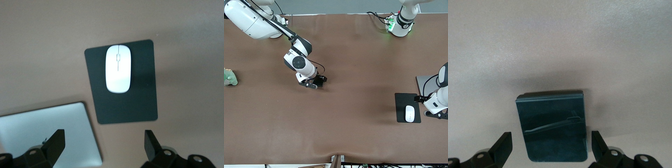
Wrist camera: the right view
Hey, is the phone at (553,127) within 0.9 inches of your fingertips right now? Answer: no
